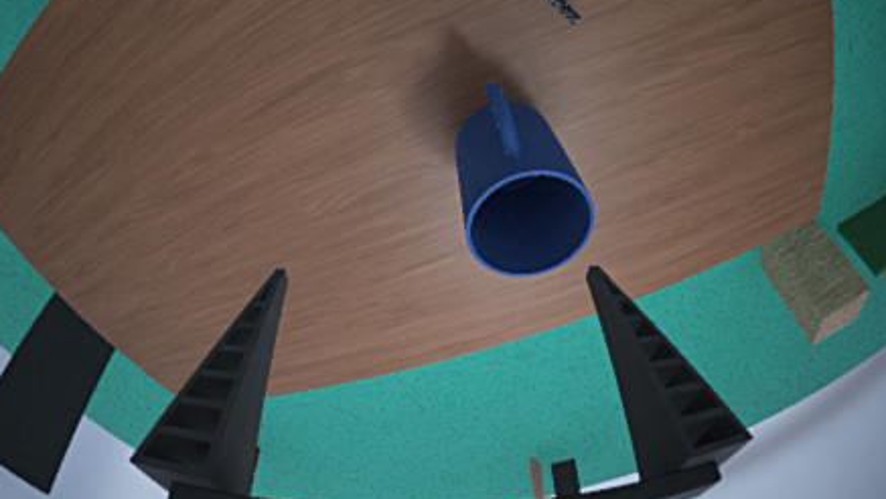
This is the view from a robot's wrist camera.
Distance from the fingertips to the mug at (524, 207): 23.6 cm.
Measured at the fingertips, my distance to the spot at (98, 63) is 38.2 cm.
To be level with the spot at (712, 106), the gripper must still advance 21.9 cm.
